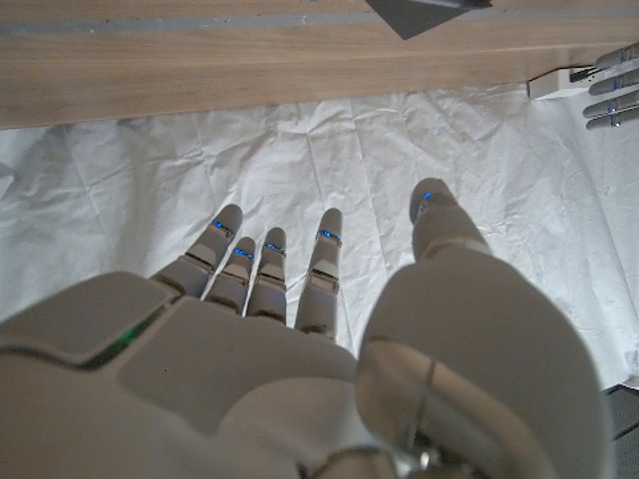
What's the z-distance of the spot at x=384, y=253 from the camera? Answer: 0.653 meters.
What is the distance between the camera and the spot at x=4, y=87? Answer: 0.338 meters.
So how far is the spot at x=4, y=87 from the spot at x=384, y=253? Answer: 0.627 meters.
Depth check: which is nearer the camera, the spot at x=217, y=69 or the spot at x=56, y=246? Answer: The spot at x=217, y=69.
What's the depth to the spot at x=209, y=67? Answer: 0.383 meters.
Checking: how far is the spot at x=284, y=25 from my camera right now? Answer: 0.328 meters.
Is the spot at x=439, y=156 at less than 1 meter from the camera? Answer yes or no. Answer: Yes.
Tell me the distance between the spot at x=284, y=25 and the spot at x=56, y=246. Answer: 0.498 meters.
